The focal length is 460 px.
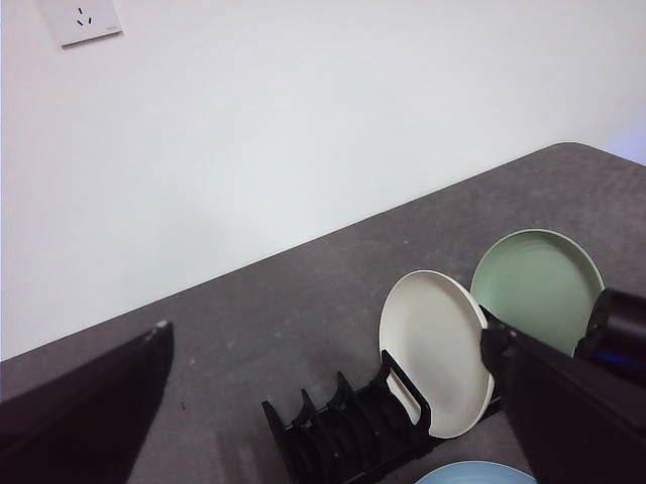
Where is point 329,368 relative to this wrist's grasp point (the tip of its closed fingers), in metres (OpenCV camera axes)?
(-0.002, 0.166, 0.567)

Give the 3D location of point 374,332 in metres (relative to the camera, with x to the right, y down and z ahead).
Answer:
(0.072, 0.146, 0.745)

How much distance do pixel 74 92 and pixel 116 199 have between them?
0.587ft

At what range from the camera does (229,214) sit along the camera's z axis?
0.872 metres

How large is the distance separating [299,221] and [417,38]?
0.414 m

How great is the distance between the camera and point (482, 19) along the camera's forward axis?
88.5 centimetres

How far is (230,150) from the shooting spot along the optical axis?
2.641 feet

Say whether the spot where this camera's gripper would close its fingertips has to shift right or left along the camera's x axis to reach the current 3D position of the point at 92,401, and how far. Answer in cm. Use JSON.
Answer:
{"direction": "left", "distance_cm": 4.8}

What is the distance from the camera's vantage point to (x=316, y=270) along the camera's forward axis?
2.960 feet

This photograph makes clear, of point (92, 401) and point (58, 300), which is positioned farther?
point (58, 300)

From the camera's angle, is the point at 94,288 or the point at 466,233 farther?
the point at 466,233

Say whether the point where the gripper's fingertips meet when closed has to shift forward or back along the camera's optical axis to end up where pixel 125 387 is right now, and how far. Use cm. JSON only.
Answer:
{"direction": "back", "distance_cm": 2.9}

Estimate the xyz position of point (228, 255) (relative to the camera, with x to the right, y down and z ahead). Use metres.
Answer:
(-0.205, 0.026, 0.922)

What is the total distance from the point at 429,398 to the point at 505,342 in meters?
0.497

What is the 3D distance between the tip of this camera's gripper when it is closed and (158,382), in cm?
4.7

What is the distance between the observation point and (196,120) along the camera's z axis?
75.4 centimetres

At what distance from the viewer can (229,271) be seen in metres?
0.942

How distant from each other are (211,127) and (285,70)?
0.516ft

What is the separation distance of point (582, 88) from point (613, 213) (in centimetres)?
36.9

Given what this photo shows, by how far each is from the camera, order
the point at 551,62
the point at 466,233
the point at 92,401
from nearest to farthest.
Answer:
the point at 92,401 → the point at 466,233 → the point at 551,62

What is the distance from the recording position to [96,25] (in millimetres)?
627

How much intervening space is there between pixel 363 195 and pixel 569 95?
0.557m

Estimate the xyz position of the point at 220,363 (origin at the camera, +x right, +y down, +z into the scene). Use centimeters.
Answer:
(-17.8, 19.5, 74.1)

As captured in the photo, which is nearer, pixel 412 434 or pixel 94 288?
pixel 412 434

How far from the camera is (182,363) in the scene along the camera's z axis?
0.753 metres

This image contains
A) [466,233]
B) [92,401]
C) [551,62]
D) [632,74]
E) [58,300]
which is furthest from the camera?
[632,74]

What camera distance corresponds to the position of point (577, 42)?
101.2 cm
